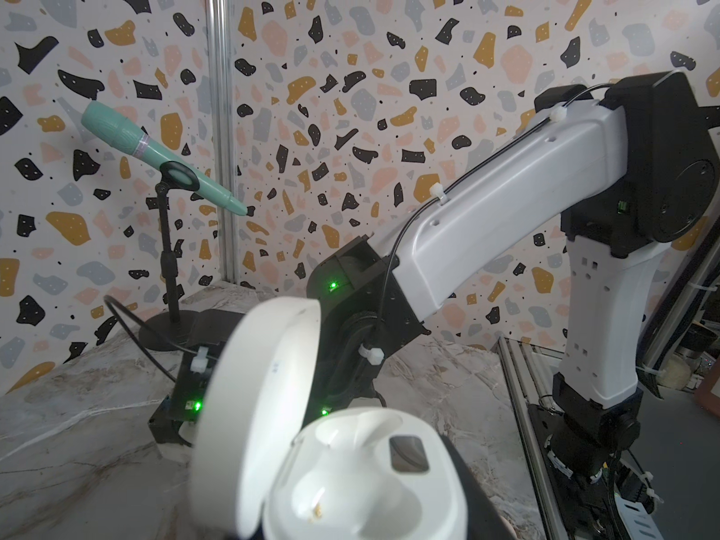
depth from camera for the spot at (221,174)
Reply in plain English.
About 75 cm from the camera.
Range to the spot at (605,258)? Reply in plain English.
27 cm from the camera.
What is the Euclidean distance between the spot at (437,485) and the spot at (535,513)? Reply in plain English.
Looks like 43 cm.
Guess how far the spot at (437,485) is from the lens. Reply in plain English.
Roughly 6 cm from the viewpoint.
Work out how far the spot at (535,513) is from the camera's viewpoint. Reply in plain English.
35 cm or so.
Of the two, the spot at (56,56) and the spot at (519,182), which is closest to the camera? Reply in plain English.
Looks like the spot at (519,182).
